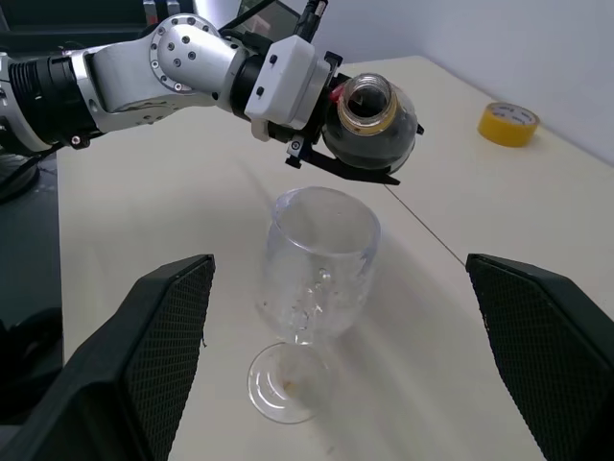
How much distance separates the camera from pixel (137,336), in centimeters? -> I'd say 6.2 cm.
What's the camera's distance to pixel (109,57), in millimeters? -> Somewhere near 266 mm.
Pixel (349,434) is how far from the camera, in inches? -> Pixel (349,434) sits about 11.2 in away.
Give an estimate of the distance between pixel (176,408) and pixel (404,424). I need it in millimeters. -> Roughly 269 mm in a straight line.
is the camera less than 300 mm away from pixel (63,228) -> nope
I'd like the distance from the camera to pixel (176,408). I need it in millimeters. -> Approximately 74 mm.
